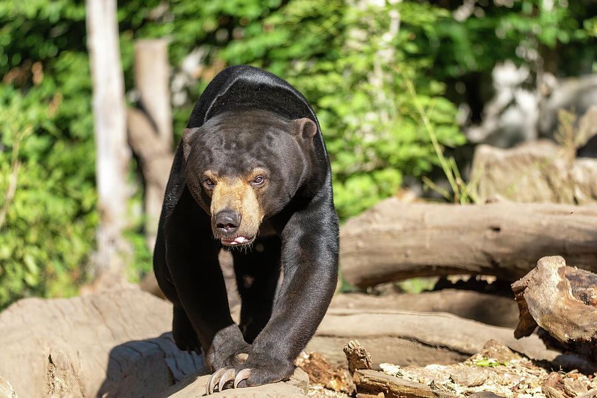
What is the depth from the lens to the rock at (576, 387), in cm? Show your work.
Edges: (563, 387), (587, 387)
Real size across the view ~ 9.7 cm
Apparent size = 587 - 563 = 24 px
Focal length ~ 1440 px
Distance = focal length * real size / apparent size = 1440 * 9.7 / 24 = 582.0 cm
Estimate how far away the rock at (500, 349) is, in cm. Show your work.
Edges: (487, 341), (520, 358)
Real size across the view ~ 17.7 cm
Apparent size = sqrt((520 - 487)**2 + (358 - 341)**2) = 37 px
Distance = focal length * real size / apparent size = 1440 * 17.7 / 37 = 688.9 cm
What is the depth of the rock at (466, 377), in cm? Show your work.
Edges: (449, 376), (487, 376)
Real size across the view ~ 16.1 cm
Apparent size = 487 - 449 = 38 px
Distance = focal length * real size / apparent size = 1440 * 16.1 / 38 = 610.1 cm
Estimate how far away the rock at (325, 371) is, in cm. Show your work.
Edges: (297, 359), (355, 392)
Real size across the view ~ 33.6 cm
Apparent size = sqrt((355 - 297)**2 + (392 - 359)**2) = 67 px
Distance = focal length * real size / apparent size = 1440 * 33.6 / 67 = 722.1 cm
